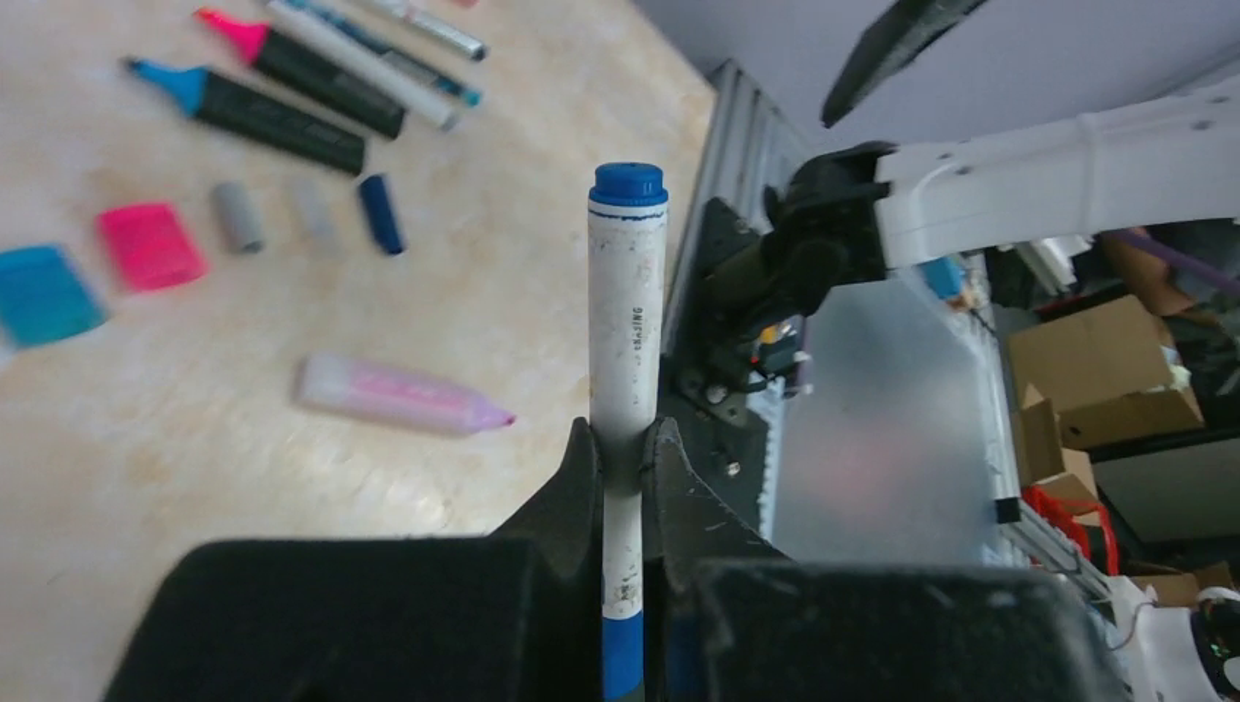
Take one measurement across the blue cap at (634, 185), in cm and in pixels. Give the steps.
Actual size ≈ 1.3 cm
Opposite edges: (594, 185), (663, 185)
Apparent size = 663 - 594 = 69 px
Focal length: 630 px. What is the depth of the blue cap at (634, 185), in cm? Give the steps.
Distance = focal length * actual size / apparent size = 630 * 1.3 / 69 = 11.9 cm
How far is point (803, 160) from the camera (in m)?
0.697
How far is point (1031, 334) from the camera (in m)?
3.601
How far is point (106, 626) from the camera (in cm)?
20.7
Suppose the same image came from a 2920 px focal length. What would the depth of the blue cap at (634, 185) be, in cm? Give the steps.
Distance = focal length * actual size / apparent size = 2920 * 1.3 / 69 = 55.0 cm
